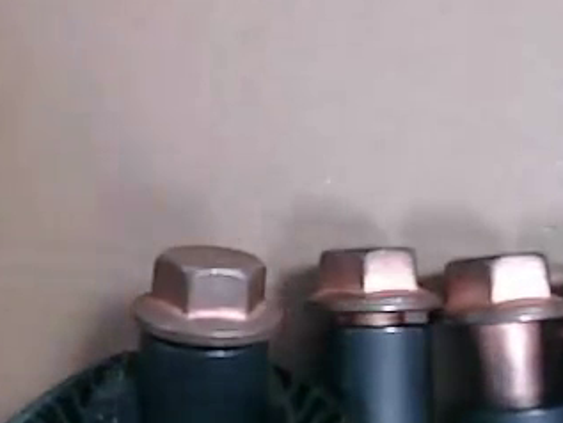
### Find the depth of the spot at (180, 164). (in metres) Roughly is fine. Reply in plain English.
In camera coordinates, the spot at (180, 164) has a depth of 0.16 m.

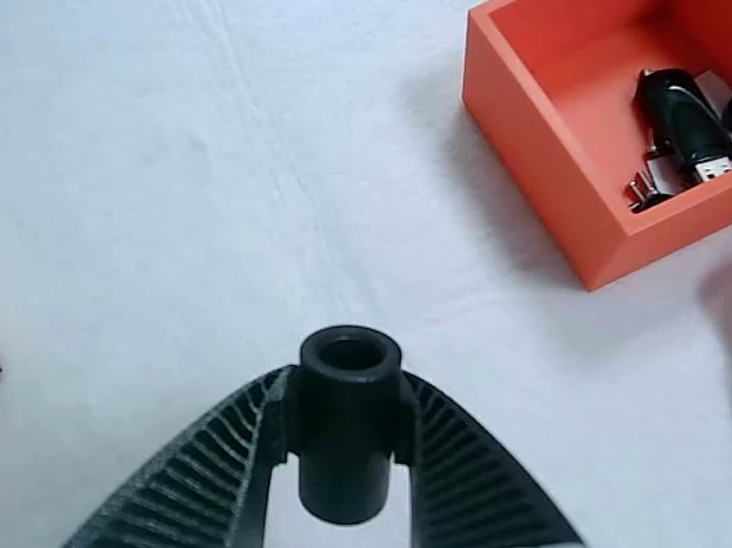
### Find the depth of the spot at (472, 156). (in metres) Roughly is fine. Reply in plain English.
In camera coordinates, the spot at (472, 156) has a depth of 0.26 m.

